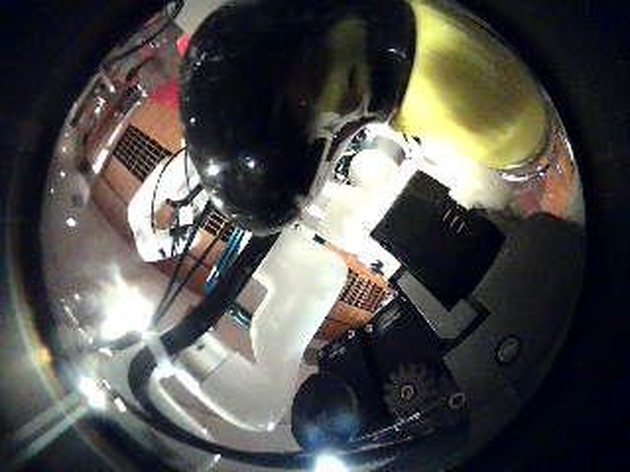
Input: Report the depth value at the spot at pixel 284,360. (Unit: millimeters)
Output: That's 164 mm.
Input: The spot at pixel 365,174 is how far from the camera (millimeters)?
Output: Roughly 230 mm from the viewpoint.
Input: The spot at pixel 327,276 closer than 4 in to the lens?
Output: no
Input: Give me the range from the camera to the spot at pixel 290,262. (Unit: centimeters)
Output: Somewhere near 20.1 cm.
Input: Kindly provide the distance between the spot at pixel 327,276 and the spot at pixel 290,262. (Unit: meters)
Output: Roughly 0.055 m.
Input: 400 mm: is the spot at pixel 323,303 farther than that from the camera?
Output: no
